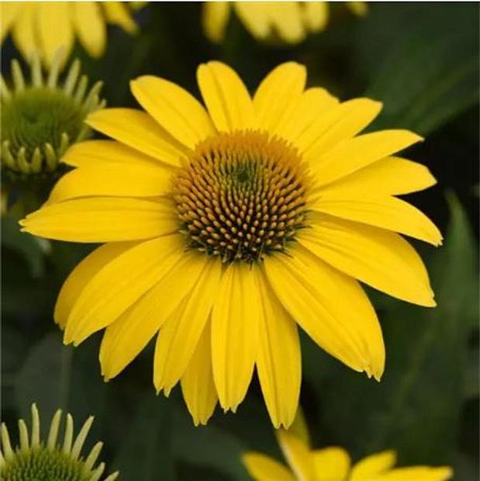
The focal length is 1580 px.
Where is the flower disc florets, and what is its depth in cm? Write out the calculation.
Pixel: (241, 196)
Edges: (188, 240), (295, 151)
Apparent span = √((295 - 188)² + (240 - 151)²) = 139 px
Real span ≈ 3.0 cm
Distance = focal length · real span / apparent span = 1580 · 3.0 / 139 = 34.1 cm
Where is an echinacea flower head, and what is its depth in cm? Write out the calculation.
Pixel: (238, 235)
Edges: (24, 229), (421, 213)
Apparent span = √((421 - 24)² + (229 - 213)²) = 397 px
Real span ≈ 8.4 cm
Distance = focal length · real span / apparent span = 1580 · 8.4 / 397 = 33.4 cm
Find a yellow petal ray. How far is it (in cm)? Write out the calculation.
Pixel: (103, 220)
Edges: (21, 222), (176, 217)
Apparent span = √((176 - 21)² + (222 - 217)²) = 155 px
Real span ≈ 3.2 cm
Distance = focal length · real span / apparent span = 1580 · 3.2 / 155 = 32.6 cm
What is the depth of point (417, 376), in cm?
39.1
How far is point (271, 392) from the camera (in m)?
0.311
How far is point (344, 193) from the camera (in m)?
0.342
